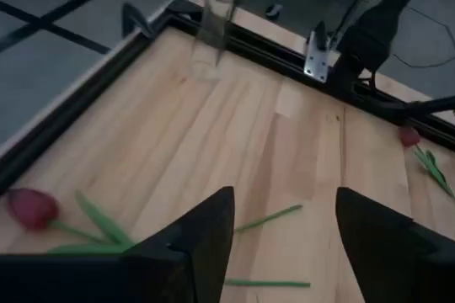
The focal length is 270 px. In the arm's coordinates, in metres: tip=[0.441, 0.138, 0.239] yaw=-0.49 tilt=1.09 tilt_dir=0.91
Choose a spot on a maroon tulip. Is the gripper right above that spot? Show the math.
Maroon tulip: pixel (31, 207)
Going straight down, the gripper lands: below the image
Offset right in the image: about -0.182 m
Offset up in the image: about 0.073 m
Image right, in the arm's axes = (cos(yaw), sin(yaw)) = (cos(-0.49), sin(-0.49)) = (0.882, -0.471)
Image up, in the arm's axes = (-sin(yaw), cos(yaw)) = (0.471, 0.882)
Move = offset right * image right + offset up * image up = -0.182 * (0.882, -0.471) + 0.073 * (0.471, 0.882) = (-0.126, 0.150) m
Goal = tip + move = (0.441, 0.138) + (-0.126, 0.150) = (0.315, 0.288) m
Distance to move = sqrt((-0.126)^2 + 0.150^2) = 0.196 m
Lined up (within 0.02 m)? 0.196 >= 0.02, so no
